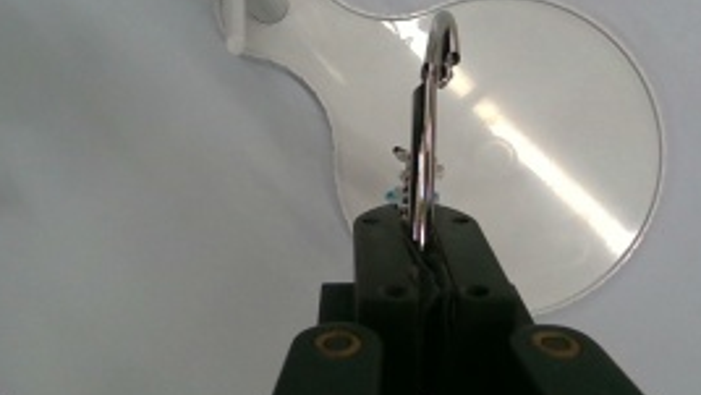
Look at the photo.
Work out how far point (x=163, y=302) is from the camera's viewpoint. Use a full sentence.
From the lens, point (x=163, y=302) is about 32.9 centimetres away.
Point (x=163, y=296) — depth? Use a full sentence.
Seen from the camera, point (x=163, y=296) lies at a depth of 32.9 centimetres.
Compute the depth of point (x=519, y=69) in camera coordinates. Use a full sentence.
In camera coordinates, point (x=519, y=69) has a depth of 29.8 centimetres.
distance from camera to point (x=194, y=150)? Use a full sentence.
Relative to the camera, point (x=194, y=150) sits at a depth of 32.5 centimetres.
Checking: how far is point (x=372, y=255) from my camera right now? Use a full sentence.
Point (x=372, y=255) sits 9.4 centimetres from the camera.
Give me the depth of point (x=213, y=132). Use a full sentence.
Point (x=213, y=132) is at a depth of 32.4 centimetres.
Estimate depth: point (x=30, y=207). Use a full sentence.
Point (x=30, y=207) appears at a camera distance of 33.8 centimetres.
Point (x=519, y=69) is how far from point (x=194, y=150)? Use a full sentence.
Going straight from point (x=194, y=150) to point (x=519, y=69) covers 18.3 centimetres.
